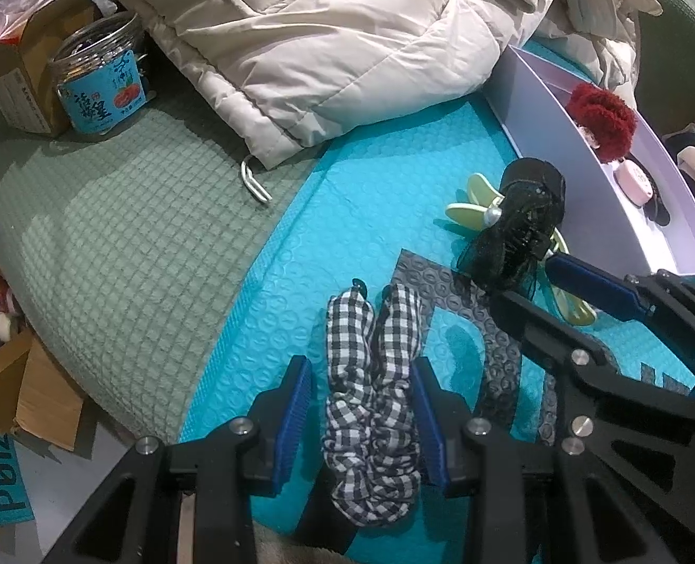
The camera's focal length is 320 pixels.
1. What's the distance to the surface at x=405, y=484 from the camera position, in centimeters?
The camera is 9.7 centimeters from the surface at x=405, y=484.
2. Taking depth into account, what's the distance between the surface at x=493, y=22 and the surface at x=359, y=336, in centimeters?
25.5 centimeters
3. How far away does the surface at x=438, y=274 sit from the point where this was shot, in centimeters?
Somewhere near 15.9 centimeters.
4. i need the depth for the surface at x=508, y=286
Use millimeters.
143 millimeters from the camera.
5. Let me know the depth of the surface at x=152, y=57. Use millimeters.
I'd say 172 millimeters.
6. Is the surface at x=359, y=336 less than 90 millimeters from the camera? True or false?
false
